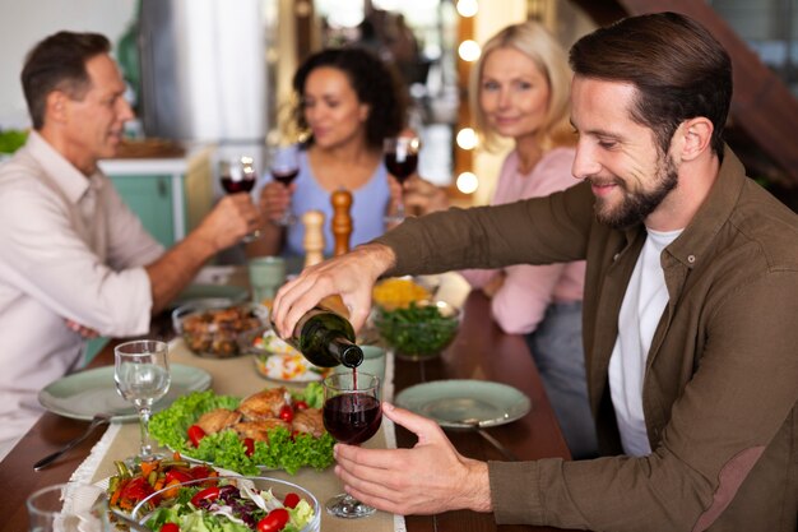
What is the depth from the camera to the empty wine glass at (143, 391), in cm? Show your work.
Opposite edges: (142, 339), (142, 460)
Physical size across the view ~ 19.7 cm
Size in the image = 460 - 339 = 121 px
Focal length ~ 930 px
Distance = focal length * physical size / size in the image = 930 * 19.7 / 121 = 151.4 cm
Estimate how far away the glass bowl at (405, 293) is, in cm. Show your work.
Opposite edges: (373, 302), (430, 291)
Physical size across the view ~ 14.5 cm
Size in the image = sqrt((430 - 373)**2 + (302 - 291)**2) = 58 px
Distance = focal length * physical size / size in the image = 930 * 14.5 / 58 = 232.5 cm
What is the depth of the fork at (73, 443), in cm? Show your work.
Opposite edges: (33, 469), (107, 415)
Physical size across the view ~ 15.7 cm
Size in the image = sqrt((107 - 33)**2 + (469 - 415)**2) = 92 px
Distance = focal length * physical size / size in the image = 930 * 15.7 / 92 = 158.7 cm
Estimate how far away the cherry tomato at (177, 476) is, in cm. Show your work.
Opposite edges: (165, 478), (193, 478)
Physical size across the view ~ 3.8 cm
Size in the image = 193 - 165 = 28 px
Distance = focal length * physical size / size in the image = 930 * 3.8 / 28 = 126.2 cm
